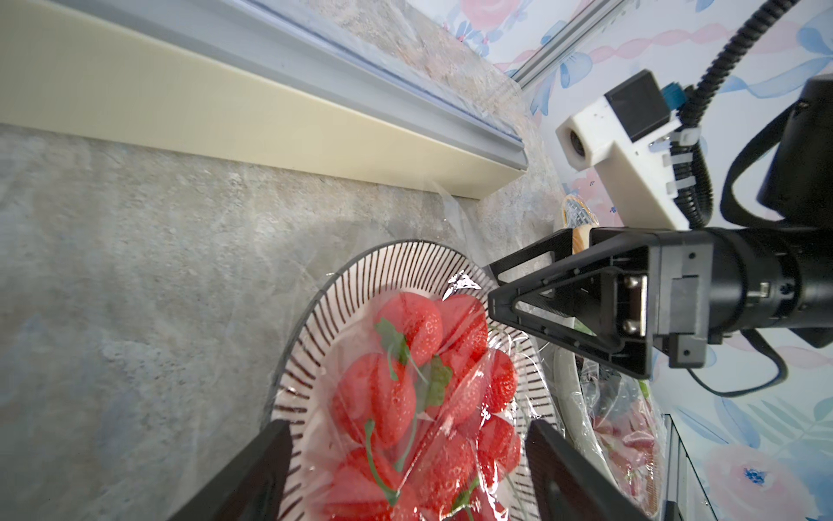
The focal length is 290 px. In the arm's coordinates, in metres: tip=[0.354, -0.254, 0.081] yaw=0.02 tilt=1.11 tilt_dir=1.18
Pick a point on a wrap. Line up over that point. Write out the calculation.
Wrap: pixel (450, 397)
Spot straight below the gripper: (351, 430)
Gap right in the picture ≈ 0.048 m
Gap up in the picture ≈ 0.014 m
Picture right, in the arm's axes = (cos(yaw), sin(yaw)) = (cos(0.02), sin(0.02)) = (1.000, 0.020)
Picture up, in the arm's axes = (-sin(yaw), cos(yaw)) = (-0.020, 1.000)
Move = gap right × picture right + gap up × picture up = 0.048 × (1.000, 0.020) + 0.014 × (-0.020, 1.000) = (0.048, 0.015) m
Goal = tip + move = (0.354, -0.254) + (0.048, 0.015) = (0.402, -0.239) m
Length of the move = √(0.048² + 0.015²) = 0.050 m
Lined up to begin with (within 0.02 m)? 0.050 ≥ 0.02, so no
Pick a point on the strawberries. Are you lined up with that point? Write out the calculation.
Strawberries: pixel (397, 383)
Spot straight below the gripper: (351, 430)
Gap right in the picture ≈ 0.016 m
Gap up in the picture ≈ 0.018 m
Picture right, in the arm's axes = (cos(yaw), sin(yaw)) = (cos(0.02), sin(0.02)) = (1.000, 0.020)
Picture up, in the arm's axes = (-sin(yaw), cos(yaw)) = (-0.020, 1.000)
Move = gap right × picture right + gap up × picture up = 0.016 × (1.000, 0.020) + 0.018 × (-0.020, 1.000) = (0.016, 0.018) m
Goal = tip + move = (0.354, -0.254) + (0.016, 0.018) = (0.370, -0.236) m
Length of the move = √(0.016² + 0.018²) = 0.024 m
Lined up (within 0.02 m)? 0.024 ≥ 0.02, so no
